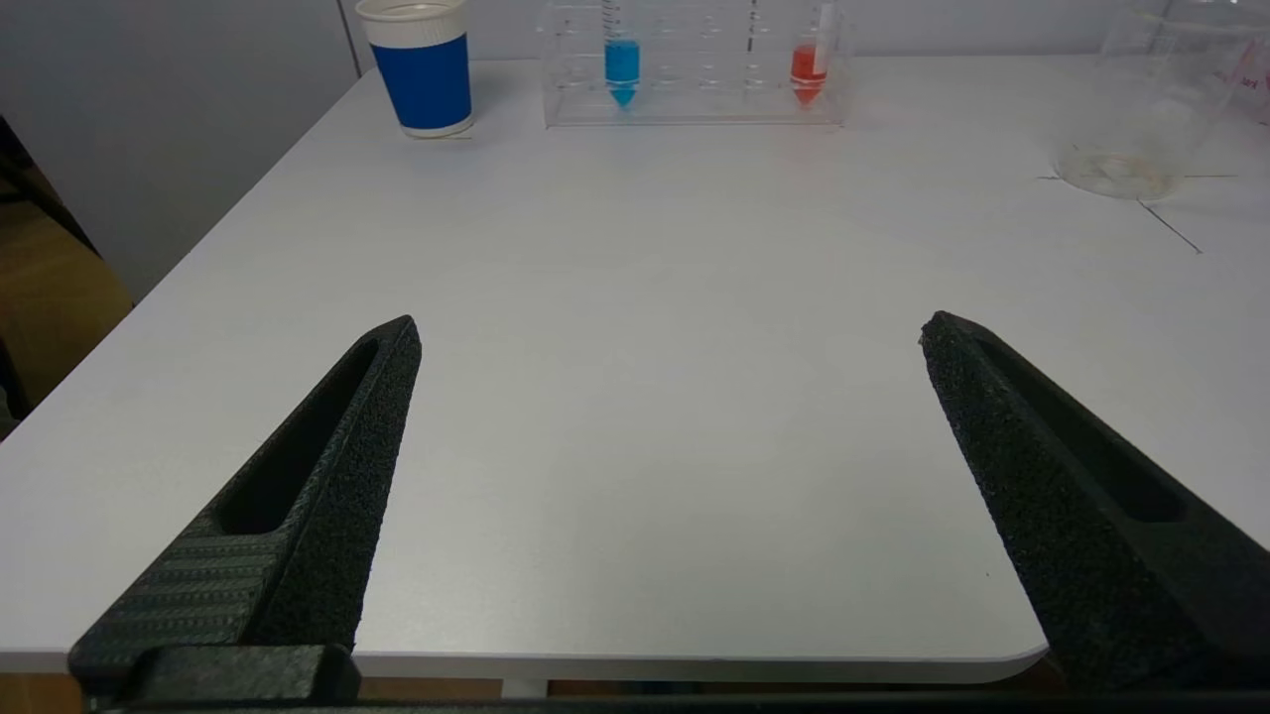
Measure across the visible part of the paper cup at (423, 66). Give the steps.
True span ≈ 6.4 cm
Edges: (379, 70), (467, 64)
Span in pixels = √((467 - 379)² + (70 - 64)²) = 88 px
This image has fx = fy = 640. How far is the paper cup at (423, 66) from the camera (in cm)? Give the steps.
Depth = focal length · true span / span in pixels = 640 · 6.4 / 88 = 46.5 cm
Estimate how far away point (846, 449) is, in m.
0.263
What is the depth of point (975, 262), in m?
0.361
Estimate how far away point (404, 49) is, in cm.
45.2
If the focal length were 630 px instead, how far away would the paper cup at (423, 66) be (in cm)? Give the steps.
Depth = focal length · true span / span in pixels = 630 · 6.4 / 88 = 45.8 cm
